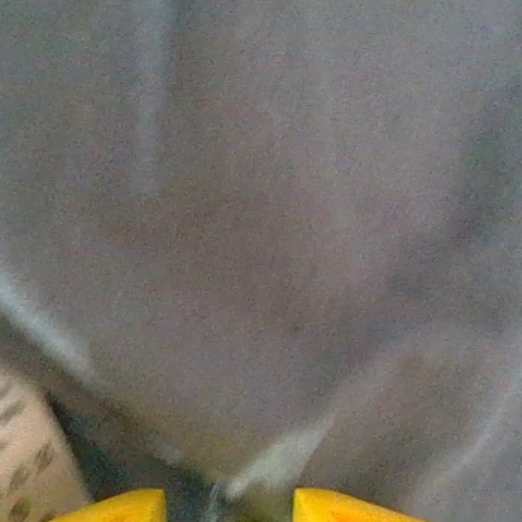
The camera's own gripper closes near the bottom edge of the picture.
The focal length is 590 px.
Along the gripper's pointing direction, would the fabric at (339, 206) lie beyond a 5.7 cm advance? Reply YES or NO.
NO
Relative to the hand, does the fabric at (339, 206) fall on the left or right?
right
